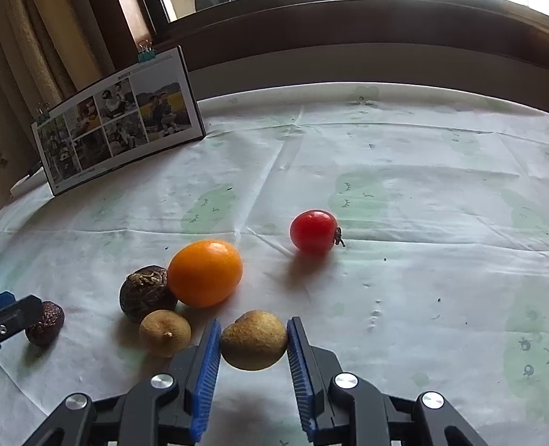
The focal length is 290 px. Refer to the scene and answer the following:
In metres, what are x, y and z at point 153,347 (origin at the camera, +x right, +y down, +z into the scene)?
(-0.063, 0.064, 0.132)

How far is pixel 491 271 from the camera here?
13.9 centimetres

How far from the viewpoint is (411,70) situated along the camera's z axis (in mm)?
565

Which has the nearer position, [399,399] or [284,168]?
[399,399]

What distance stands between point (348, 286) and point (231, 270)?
0.066 metres

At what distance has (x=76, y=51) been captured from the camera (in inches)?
23.72

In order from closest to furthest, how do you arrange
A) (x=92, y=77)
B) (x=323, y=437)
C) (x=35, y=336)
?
(x=323, y=437)
(x=35, y=336)
(x=92, y=77)

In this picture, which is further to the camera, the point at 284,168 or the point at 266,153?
the point at 266,153

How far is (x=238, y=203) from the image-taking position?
0.240m

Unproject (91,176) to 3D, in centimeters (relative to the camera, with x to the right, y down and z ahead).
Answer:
(-29.0, -8.2, 39.4)

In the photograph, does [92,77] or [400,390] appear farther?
[92,77]

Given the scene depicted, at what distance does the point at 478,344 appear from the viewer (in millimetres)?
110

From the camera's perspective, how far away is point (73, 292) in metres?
0.199

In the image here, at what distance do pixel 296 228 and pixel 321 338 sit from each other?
0.224ft

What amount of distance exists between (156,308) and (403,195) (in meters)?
0.192

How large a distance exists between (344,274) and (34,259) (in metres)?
0.345

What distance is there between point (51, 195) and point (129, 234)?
1.066ft

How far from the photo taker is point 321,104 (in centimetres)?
38.4

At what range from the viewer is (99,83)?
1.117ft

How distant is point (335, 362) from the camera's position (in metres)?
0.086

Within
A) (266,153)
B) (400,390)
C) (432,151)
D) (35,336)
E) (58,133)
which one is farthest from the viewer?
(58,133)

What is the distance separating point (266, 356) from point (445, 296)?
0.105m

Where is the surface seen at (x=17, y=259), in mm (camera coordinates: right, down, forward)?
(-347, 39, 274)
